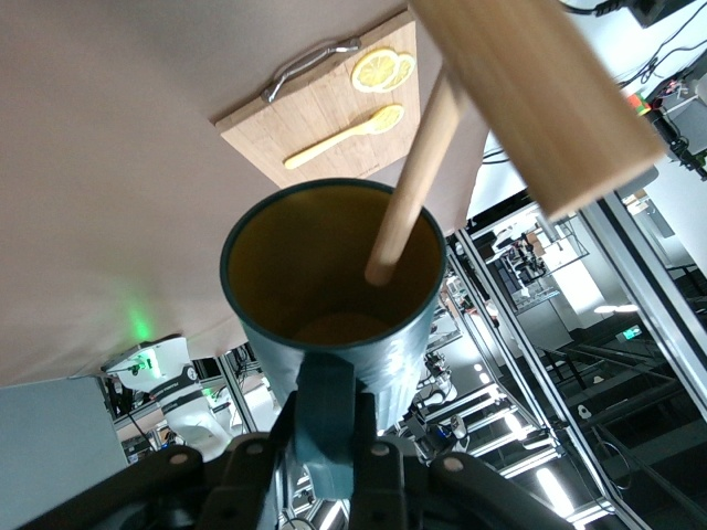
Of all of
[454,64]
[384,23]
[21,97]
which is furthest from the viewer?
[384,23]

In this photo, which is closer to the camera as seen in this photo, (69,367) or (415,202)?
(415,202)

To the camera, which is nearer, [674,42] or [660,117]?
[674,42]

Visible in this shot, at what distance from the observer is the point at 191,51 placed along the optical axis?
0.367 meters

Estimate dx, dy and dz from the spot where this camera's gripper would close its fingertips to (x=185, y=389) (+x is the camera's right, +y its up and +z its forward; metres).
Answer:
(-0.454, -0.261, 0.986)

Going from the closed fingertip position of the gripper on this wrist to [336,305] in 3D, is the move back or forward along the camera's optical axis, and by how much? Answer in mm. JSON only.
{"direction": "forward", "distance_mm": 47}

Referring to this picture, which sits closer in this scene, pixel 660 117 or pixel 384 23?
pixel 384 23

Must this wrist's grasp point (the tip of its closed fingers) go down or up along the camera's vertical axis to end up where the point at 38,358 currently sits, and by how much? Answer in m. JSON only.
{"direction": "down", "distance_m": 0.115}

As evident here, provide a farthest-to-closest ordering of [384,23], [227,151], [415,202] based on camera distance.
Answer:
1. [227,151]
2. [384,23]
3. [415,202]

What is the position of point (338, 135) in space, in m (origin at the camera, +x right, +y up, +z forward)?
(-0.025, 0.181, 0.575)

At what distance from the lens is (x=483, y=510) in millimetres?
94

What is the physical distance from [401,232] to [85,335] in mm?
922

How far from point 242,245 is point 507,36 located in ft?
0.361

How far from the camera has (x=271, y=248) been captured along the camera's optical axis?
0.568 ft

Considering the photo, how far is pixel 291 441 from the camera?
0.129 m

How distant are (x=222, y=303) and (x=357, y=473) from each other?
1.087m

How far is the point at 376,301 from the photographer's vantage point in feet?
0.674

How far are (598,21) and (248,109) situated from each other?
590 millimetres

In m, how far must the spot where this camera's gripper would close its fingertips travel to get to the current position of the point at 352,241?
0.078

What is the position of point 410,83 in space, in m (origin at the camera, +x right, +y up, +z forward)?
(0.068, 0.239, 0.547)

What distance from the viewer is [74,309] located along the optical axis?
72.6 centimetres

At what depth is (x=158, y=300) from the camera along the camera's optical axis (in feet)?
2.890

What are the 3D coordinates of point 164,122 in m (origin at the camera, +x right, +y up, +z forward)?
(-0.194, 0.149, 0.428)

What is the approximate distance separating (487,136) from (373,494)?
0.948m

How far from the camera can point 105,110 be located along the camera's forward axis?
381 millimetres

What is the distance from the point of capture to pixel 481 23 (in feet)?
0.281

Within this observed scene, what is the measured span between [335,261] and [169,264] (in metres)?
0.635
